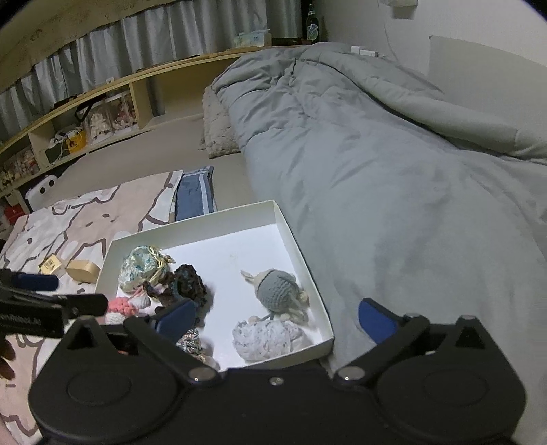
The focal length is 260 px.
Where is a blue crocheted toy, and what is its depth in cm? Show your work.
Position in the image: (278, 291)
Opposite edges: (265, 271), (300, 323)
Span in the image = sqrt((300 - 265)**2 + (323 - 271)**2) = 63 px
Actual span ~ 7.8 cm
Distance from the camera = focal length * actual span / span in the image = 260 * 7.8 / 63 = 32.2 cm
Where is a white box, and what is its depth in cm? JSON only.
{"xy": [251, 238], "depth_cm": 43.5}
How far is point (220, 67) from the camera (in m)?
1.115
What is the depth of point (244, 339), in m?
0.260
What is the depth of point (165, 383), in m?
0.048
